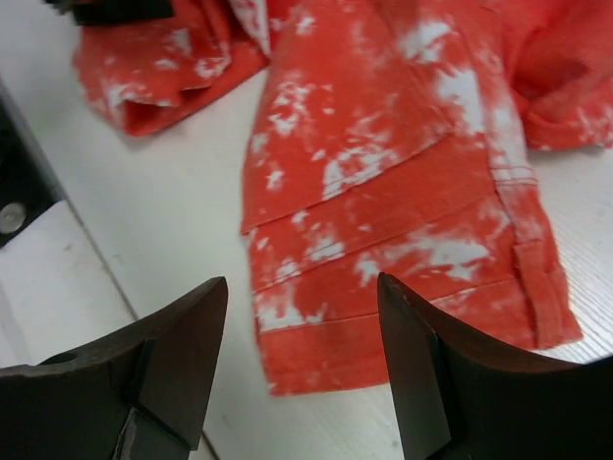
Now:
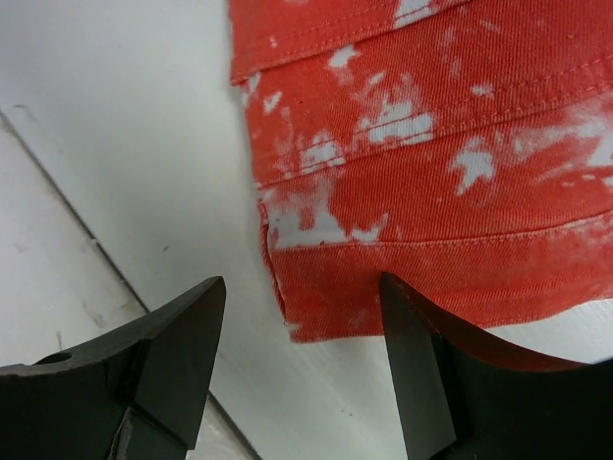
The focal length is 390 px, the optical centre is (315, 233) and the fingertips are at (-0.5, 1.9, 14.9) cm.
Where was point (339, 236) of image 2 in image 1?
[299, 321]
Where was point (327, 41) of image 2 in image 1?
[290, 209]
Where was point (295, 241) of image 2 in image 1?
[273, 326]
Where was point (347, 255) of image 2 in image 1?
[304, 332]
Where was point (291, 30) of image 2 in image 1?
[272, 204]
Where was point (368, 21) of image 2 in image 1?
[310, 197]
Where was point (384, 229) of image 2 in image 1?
[324, 313]
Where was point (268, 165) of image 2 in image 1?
[259, 279]
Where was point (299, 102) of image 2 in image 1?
[276, 242]
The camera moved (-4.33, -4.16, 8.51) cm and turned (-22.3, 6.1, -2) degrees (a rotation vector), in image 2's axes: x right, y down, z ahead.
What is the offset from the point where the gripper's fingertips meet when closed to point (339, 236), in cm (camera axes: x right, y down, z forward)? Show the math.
Same point in image 1: (299, 321)
Lens distortion: small
With the camera's turn undone = (299, 321) rotated by (22.3, -6.1, 2) degrees = (257, 166)
Shift in x = 257 - 339 = -82 px
Pixels from centre = 257 - 315 = -58 px
Depth = (focal length * move right - pixels from centre * move ahead) / shift = (390 * (-4.33) - (-58) * 8.51) / (-82) = (-1688.7 - (-493.58)) / (-82) = -1195.12 / (-82) = 14.6 cm
Right of the camera = (x - centre x) * depth / focal length = (339 - 315) * 14.6 / 390 = 0.9 cm
Down from the camera = (y - centre y) * depth / focal length = (236 - 233) * 14.6 / 390 = 0.1 cm
Offset = (right, down, depth) - fingertips = (0.9, 0.1, 14.6) - (-0.5, 1.9, 14.9) = (1.4, -1.8, -0.3) cm
Between the fingers? maybe
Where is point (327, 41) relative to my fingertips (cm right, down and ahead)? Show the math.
Same point in image 1: (290, 209)
Lens distortion: small
With the camera's turn undone = (290, 209) rotated by (22.3, -6.1, 2) degrees = (246, 41)
Shift in x = 246 - 327 = -81 px
Pixels from centre = 246 - 315 = -69 px
Depth = (focal length * move right - pixels from centre * move ahead) / shift = (390 * (-4.33) - (-69) * 8.51) / (-81) = (-1688.7 - (-587.19)) / (-81) = -1101.51 / (-81) = 13.6 cm
Right of the camera = (x - centre x) * depth / focal length = (327 - 315) * 13.6 / 390 = 0.4 cm
Down from the camera = (y - centre y) * depth / focal length = (41 - 233) * 13.6 / 390 = -6.7 cm
Offset = (right, down, depth) - fingertips = (0.4, -6.7, 13.6) - (-0.5, 1.9, 14.9) = (0.9, -8.6, -1.3) cm
Between the fingers? no
